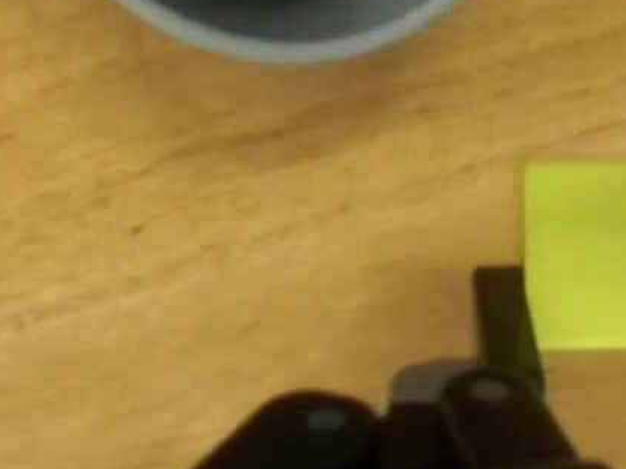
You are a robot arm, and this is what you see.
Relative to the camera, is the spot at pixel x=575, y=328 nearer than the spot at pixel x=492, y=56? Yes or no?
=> yes
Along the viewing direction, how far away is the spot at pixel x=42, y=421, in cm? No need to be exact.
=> 24 cm
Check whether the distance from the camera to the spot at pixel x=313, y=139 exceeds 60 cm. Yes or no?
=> no
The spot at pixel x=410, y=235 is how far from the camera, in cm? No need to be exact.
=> 25 cm
